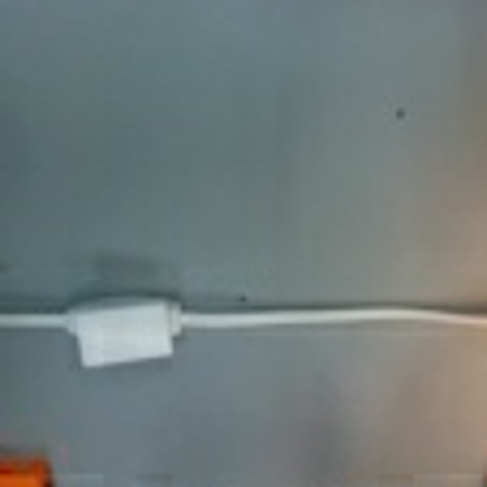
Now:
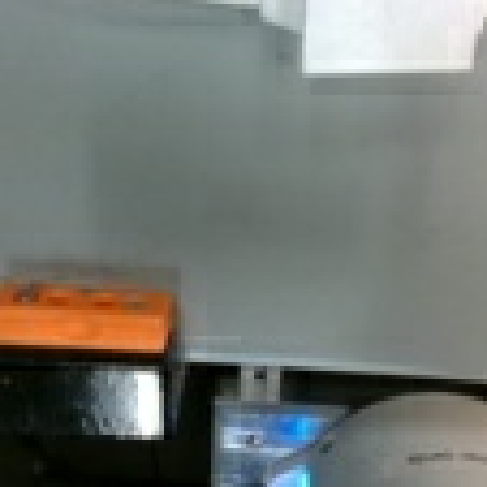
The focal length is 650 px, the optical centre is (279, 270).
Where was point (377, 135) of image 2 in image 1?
[146, 372]
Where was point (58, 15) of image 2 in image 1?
out of view
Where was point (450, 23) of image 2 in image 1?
[153, 338]
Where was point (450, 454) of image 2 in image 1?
out of view
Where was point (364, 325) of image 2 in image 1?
[160, 469]
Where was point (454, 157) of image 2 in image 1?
[190, 380]
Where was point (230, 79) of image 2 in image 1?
[62, 351]
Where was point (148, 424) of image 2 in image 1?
out of view
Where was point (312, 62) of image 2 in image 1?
[88, 360]
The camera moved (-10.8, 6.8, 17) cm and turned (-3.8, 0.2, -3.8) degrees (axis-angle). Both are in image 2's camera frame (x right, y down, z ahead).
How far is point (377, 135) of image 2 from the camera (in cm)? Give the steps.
In image 1: (146, 372)
Lens distortion: small
Without the rotation = (146, 372) rotated by (3.8, -0.2, 3.8) degrees = (140, 319)
Parallax in x = 140 - 377 = -237 px
Pixels from centre = 140 - 279 = -139 px
Depth = (focal length * move right - pixels from centre * move ahead) / parallax = (650 * (-10.8) - (-139) * 17) / (-237) = (-7020 - (-2363)) / (-237) = -4657 / (-237) = 19.6 cm
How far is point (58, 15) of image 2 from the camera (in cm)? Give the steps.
In image 1: out of view, so can't triangulate
Depth by eye ~ 18.5 cm
